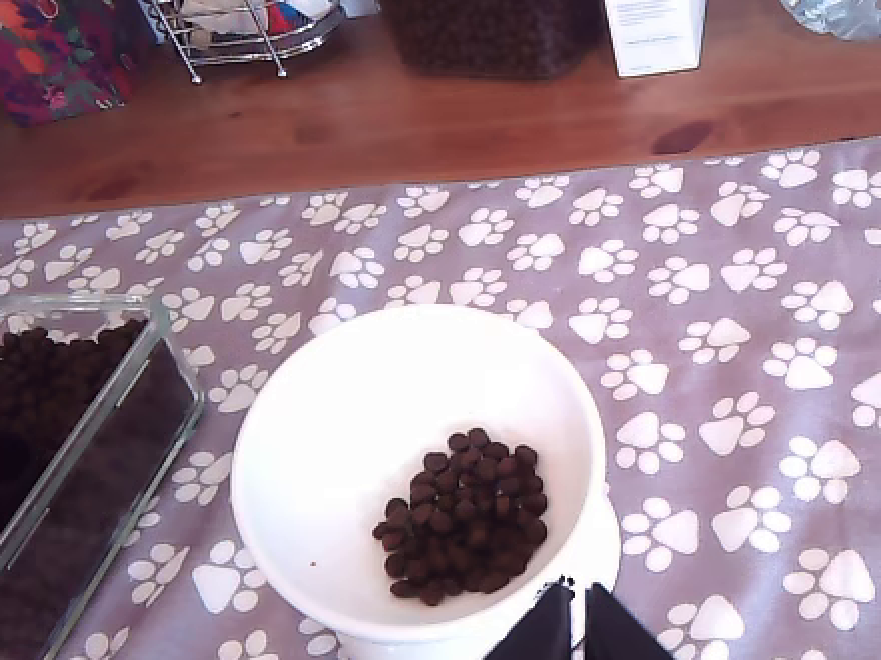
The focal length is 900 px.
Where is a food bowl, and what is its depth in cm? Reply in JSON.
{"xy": [341, 427], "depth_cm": 35.2}
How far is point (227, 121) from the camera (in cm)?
68.9
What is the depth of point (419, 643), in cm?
29.3
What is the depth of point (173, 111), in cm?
71.8
